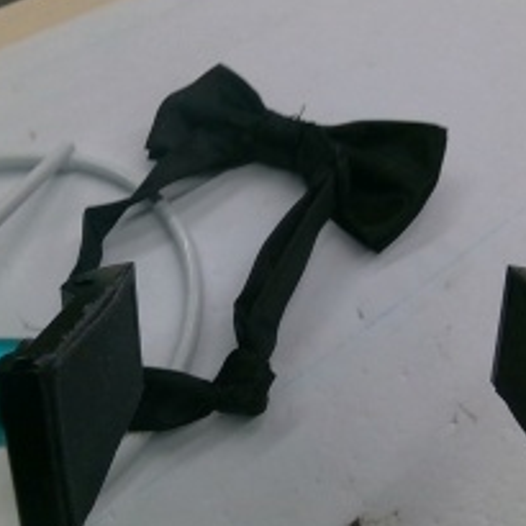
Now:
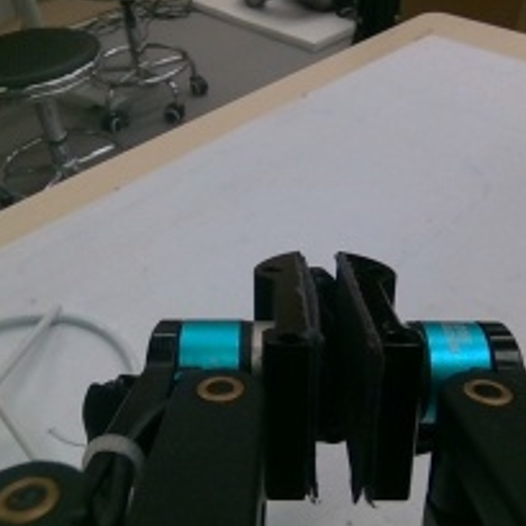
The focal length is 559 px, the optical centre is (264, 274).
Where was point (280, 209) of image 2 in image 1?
[427, 18]
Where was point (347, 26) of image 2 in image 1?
out of view
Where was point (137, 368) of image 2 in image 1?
[191, 256]
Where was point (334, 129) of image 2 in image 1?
out of view
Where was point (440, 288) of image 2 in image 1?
out of view
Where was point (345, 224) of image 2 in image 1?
out of view
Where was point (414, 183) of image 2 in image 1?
out of view
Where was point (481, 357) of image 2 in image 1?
on the gripper
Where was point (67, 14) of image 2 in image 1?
out of view
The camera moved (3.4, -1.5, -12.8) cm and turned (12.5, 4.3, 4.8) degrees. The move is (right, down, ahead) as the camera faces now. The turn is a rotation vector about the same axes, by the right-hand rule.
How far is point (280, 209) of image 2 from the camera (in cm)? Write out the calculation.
Match in image 1: (427, 18)
Lens distortion: small
With the camera's turn undone = (427, 18) rotated by (-12.5, -4.3, -4.8) degrees = (357, 147)
Shift in x = 357 − 280 = 77 px
Pixels from centre = 357 − 264 = 93 px
Depth = (focal length × move right − pixels from centre × move ahead) / shift = (559 × 3.4 − 93 × (-12.8)) / 77 = (1900.6 − (-1190.4)) / 77 = 3091 / 77 = 40.1 cm
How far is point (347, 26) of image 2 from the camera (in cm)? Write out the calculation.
Match in image 1: out of view, so can't triangulate
Depth by eye ≈ 216.1 cm
